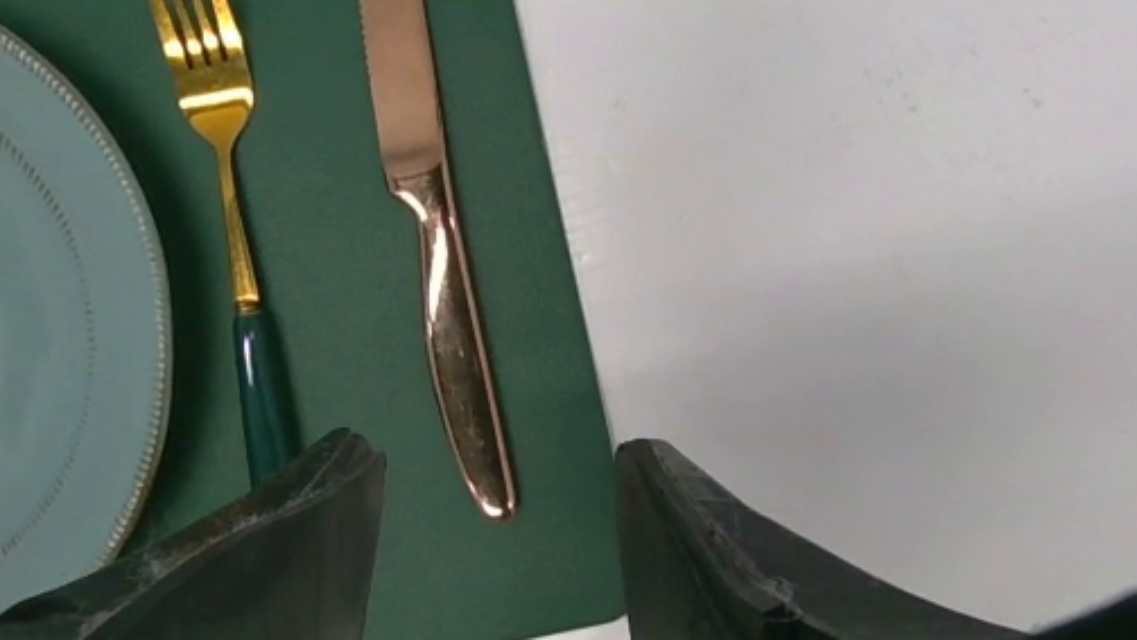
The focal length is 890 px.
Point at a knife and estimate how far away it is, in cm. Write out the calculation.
Location: (392, 1)
Opposite edges: (384, 174), (447, 163)
Size in the image = √((447 - 384)² + (174 - 163)²) = 64 px
True size ≈ 1.9 cm
Distance = focal length · true size / size in the image = 890 · 1.9 / 64 = 26.4 cm
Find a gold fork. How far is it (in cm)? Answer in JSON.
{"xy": [206, 57], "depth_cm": 26.6}
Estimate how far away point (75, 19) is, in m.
0.273
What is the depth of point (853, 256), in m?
0.259
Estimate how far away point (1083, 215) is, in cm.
25.3
